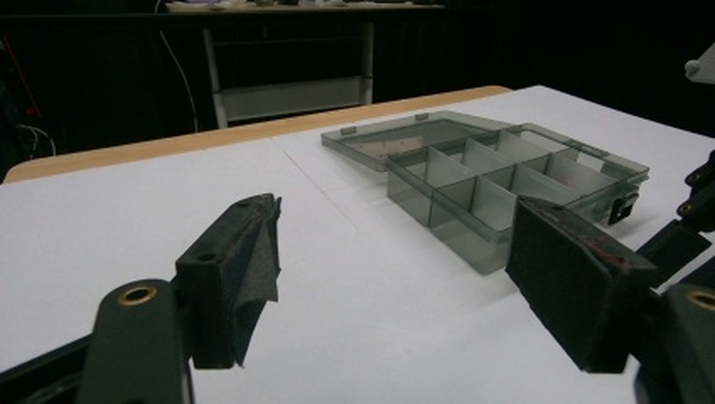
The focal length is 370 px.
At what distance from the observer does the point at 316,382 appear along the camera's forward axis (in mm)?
249

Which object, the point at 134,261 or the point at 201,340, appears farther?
the point at 134,261

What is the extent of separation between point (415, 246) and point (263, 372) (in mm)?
187

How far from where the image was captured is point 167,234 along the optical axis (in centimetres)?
37.1

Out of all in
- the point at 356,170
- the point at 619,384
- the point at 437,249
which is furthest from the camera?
the point at 356,170

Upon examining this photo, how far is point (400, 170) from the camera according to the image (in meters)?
0.406

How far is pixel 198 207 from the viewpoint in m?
0.415

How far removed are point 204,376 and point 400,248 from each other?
0.205 metres

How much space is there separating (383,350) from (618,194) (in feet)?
1.004

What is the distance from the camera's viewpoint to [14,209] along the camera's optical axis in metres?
0.399

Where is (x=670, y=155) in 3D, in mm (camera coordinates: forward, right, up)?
(573, 493, 74)

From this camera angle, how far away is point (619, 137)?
638 millimetres

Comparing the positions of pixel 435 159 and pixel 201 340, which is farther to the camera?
pixel 435 159

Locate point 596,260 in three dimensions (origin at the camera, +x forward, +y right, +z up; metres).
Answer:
(0.069, 0.045, -0.011)

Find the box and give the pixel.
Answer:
(506, 169)

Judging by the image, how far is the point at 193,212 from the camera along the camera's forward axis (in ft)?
1.330

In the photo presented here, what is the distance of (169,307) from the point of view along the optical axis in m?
0.062

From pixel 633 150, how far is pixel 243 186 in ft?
1.991
